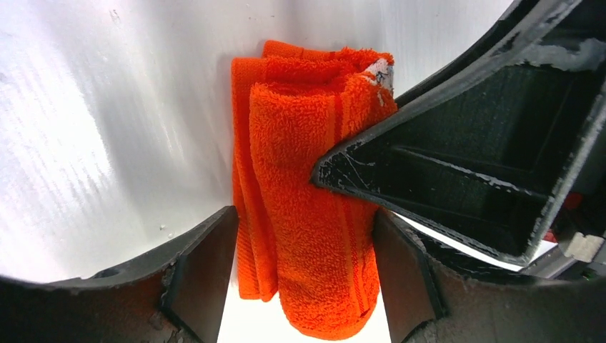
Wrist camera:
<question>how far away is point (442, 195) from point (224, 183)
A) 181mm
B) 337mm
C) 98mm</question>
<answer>C</answer>
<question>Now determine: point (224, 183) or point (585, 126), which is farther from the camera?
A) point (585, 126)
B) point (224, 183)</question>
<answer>B</answer>
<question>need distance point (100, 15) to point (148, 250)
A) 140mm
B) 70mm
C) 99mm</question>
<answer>C</answer>
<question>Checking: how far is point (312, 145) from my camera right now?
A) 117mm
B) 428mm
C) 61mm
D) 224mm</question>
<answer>A</answer>
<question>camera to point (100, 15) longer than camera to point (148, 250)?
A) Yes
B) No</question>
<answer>B</answer>
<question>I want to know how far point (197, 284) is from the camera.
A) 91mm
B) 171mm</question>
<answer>A</answer>
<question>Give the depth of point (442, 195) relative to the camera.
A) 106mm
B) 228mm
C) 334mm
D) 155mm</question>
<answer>A</answer>
